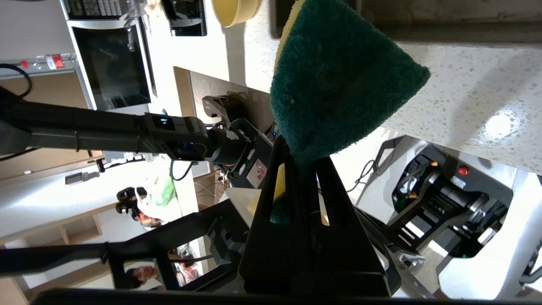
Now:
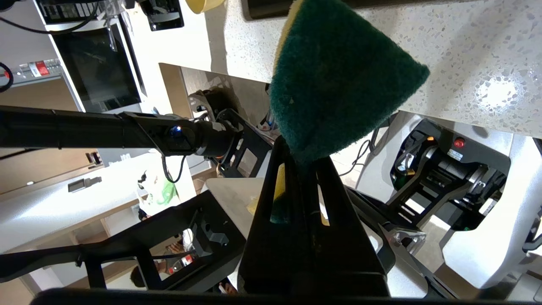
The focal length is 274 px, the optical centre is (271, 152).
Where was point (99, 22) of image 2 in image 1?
[120, 22]
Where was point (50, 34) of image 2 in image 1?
[71, 29]
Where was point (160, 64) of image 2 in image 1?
[174, 68]
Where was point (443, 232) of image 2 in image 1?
[440, 258]
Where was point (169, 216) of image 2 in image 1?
[189, 222]
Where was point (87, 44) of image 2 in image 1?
[104, 42]
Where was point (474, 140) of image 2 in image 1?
[478, 169]
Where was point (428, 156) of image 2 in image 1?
[431, 181]
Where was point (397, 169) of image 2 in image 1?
[399, 191]
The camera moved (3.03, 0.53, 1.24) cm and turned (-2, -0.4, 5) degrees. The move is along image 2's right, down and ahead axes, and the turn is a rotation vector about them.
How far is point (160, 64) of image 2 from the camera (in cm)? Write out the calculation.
In image 1: (174, 68)
Lens distortion: small
Corrected for the turn = (174, 68) rotated by (2, 0.4, -5) degrees = (168, 66)
Parallax in x = 168 - 160 = 8 px, too small to triangulate
Depth: about 115.2 cm
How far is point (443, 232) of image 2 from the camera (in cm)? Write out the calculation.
In image 1: (440, 258)
Lens distortion: small
Corrected for the turn = (440, 258) rotated by (2, 0.4, -5) degrees = (449, 233)
Parallax in x = 449 - 443 = 6 px, too small to triangulate
Depth: about 103.3 cm
